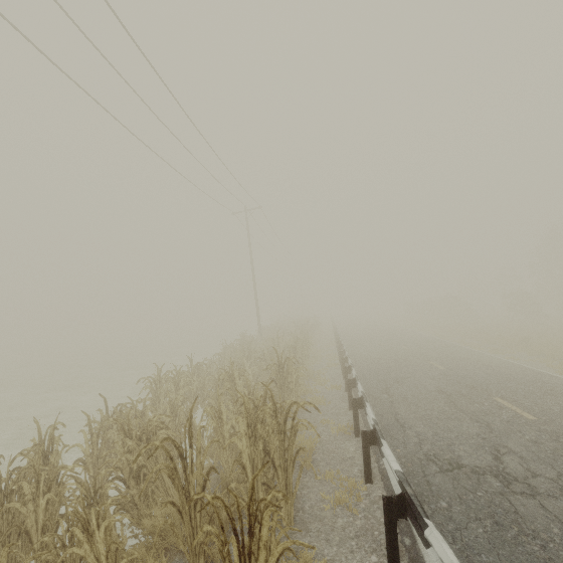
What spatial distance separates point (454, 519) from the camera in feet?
15.2

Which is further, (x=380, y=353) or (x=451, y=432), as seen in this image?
(x=380, y=353)

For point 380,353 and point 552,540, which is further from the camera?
point 380,353

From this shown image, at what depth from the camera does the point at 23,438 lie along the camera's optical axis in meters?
10.4

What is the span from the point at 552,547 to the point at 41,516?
6445mm

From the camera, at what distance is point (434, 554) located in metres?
3.35

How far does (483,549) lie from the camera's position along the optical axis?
406cm

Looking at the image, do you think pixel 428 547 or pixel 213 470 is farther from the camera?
pixel 213 470

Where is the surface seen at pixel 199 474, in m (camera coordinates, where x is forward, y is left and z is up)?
(3.79, 0.97, -2.27)

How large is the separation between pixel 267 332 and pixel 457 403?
800 inches

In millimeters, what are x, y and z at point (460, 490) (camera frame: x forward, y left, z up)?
(5268, -2841, -3327)

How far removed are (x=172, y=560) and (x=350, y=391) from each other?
656cm

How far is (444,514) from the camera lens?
4.74m

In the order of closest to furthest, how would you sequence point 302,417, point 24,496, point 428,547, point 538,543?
point 428,547
point 538,543
point 24,496
point 302,417

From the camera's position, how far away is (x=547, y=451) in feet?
20.6

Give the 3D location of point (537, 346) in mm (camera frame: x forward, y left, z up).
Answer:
(17242, -13281, -3417)

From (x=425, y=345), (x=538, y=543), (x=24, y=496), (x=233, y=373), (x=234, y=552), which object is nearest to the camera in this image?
(x=234, y=552)

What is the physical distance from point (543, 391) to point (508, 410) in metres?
2.66

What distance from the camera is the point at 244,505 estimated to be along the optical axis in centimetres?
353

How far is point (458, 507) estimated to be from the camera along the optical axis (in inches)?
192

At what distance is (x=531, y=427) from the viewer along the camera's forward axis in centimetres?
738
